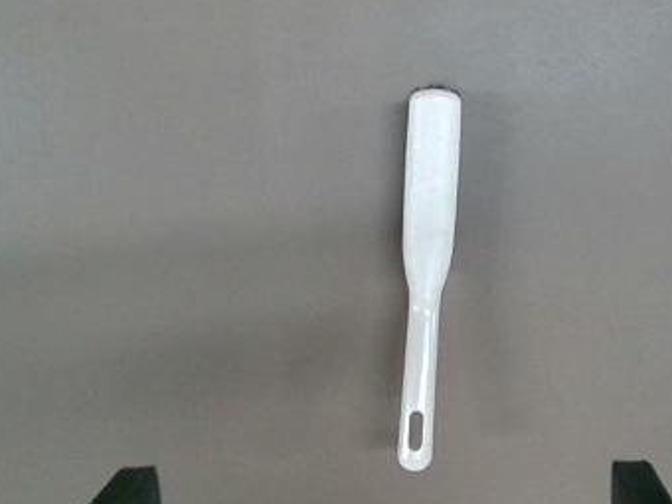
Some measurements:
### Straight-line distance, the point at (275,52) to the point at (510,135)? Report lengths in cm. Tell me briefly.
About 19.5 centimeters, straight-line.

### Let me check the distance from the point at (564,390) to the point at (283,30). Report lengths in cm. Tell me briefly.
roughly 36.5 centimeters

### The point at (510,135) is how far from the camera? Report lengths in cm. Tell me briefly.
58.5 centimeters.

### Between the point at (354,107) and the point at (214,257), how far is it? Report lengths in cm. Tell me briefly.
Just about 16.7 centimeters.

### How far does the point at (275,52) lie from the point of view of this shot? Report lengths in cm. Tell me briefly.
60.1 centimeters from the camera.

### What's the depth of the point at (586,356) in this frame? Report lengths in cm. Tell me briefly.
60.6 centimeters or so.

